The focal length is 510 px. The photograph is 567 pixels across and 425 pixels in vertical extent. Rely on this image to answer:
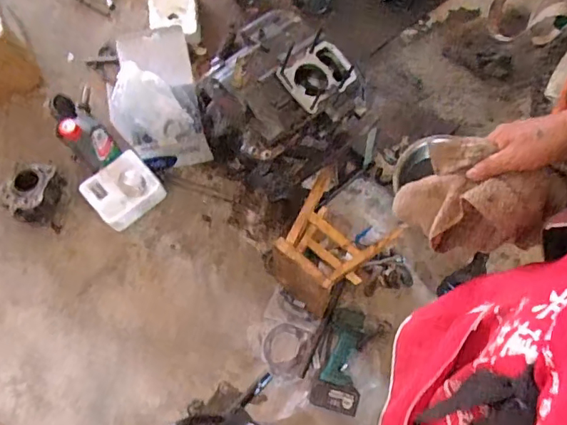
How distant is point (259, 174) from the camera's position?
149.6cm

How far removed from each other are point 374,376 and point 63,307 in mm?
836

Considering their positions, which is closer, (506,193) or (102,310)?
(506,193)

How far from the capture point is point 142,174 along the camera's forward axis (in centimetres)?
148.0

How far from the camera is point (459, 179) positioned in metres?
0.580

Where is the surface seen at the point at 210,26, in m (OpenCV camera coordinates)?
(-0.236, -0.615, 1.768)

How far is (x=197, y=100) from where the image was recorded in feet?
4.645

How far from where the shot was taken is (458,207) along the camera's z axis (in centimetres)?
56.7

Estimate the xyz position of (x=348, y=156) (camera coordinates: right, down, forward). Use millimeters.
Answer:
(187, -158, 1459)

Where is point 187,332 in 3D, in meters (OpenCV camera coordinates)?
(-0.252, 0.322, 1.374)

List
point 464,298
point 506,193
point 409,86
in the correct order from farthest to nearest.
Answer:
point 409,86 > point 464,298 > point 506,193

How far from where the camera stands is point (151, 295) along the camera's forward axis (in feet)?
4.704

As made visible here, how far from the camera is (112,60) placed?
5.675 feet

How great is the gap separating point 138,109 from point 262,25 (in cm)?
42.3

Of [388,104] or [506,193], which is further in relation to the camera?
[388,104]

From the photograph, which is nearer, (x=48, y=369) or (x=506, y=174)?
(x=506, y=174)

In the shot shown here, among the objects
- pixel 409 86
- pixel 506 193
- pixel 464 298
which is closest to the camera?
pixel 506 193

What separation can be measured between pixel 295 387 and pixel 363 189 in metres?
0.579

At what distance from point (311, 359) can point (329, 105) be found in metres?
0.638

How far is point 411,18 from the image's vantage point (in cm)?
176.2

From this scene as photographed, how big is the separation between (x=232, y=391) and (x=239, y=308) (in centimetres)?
21.3

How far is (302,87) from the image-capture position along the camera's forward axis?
3.576ft

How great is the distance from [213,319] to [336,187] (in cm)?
50.3
